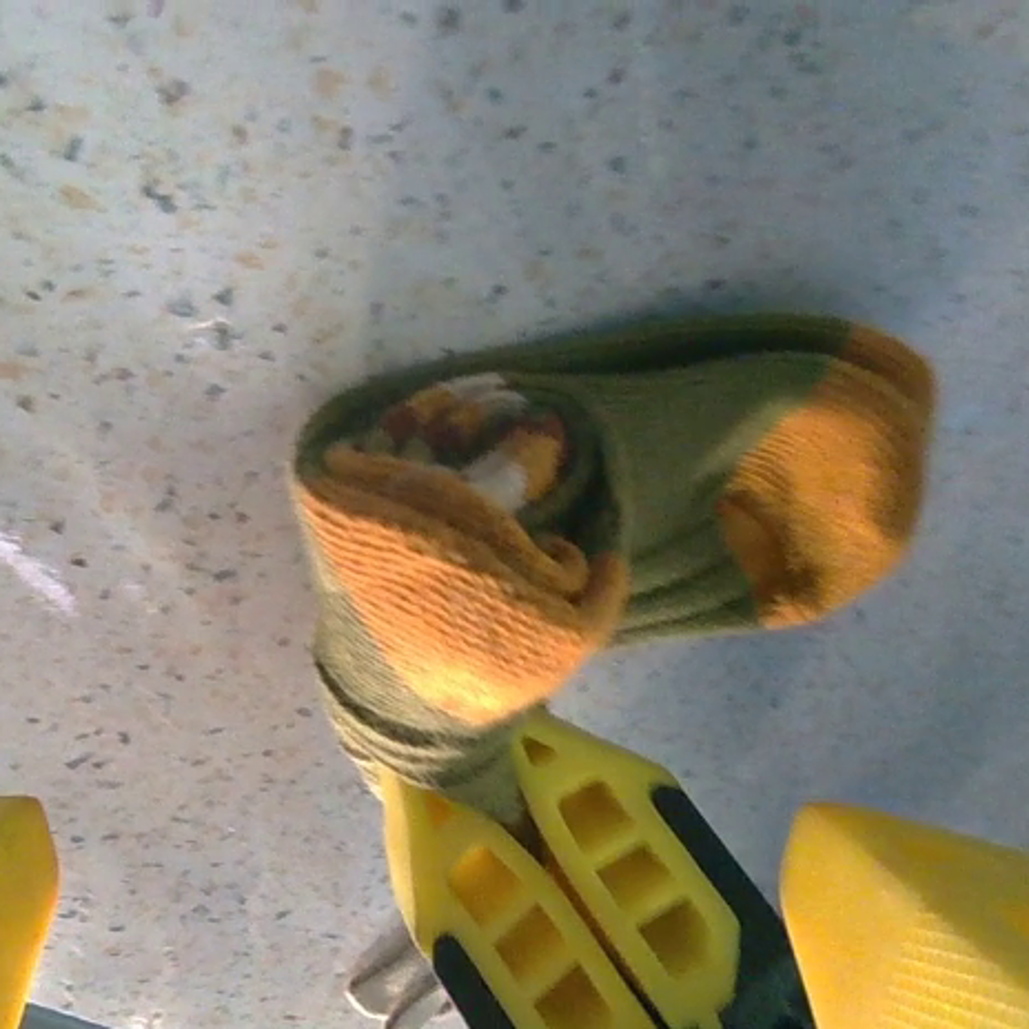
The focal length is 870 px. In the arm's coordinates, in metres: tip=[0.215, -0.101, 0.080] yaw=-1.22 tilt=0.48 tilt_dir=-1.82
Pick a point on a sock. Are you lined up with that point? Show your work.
Sock: at (582, 511)
Where the gripper would land: (245, 467)
Error right in the picture ≈ 0.043 m
Error up in the picture ≈ 0.002 m
Picture right, in the arm's axes = (cos(yaw), sin(yaw)) = (cos(-1.22), sin(-1.22)) = (0.344, -0.939)
Picture up, in the arm's axes = (-sin(yaw), cos(yaw)) = (0.939, 0.344)
Move = error right · picture right + error up · picture up = 0.043 · (0.344, -0.939) + 0.002 · (0.939, 0.344) = (0.017, -0.040) m
Goal = tip + move = (0.215, -0.101) + (0.017, -0.040) = (0.232, -0.141) m
Length of the move = √(0.017² + (-0.040)²) = 0.043 m
Lined up (within 0.02 m)? 0.043 ≥ 0.02, so no
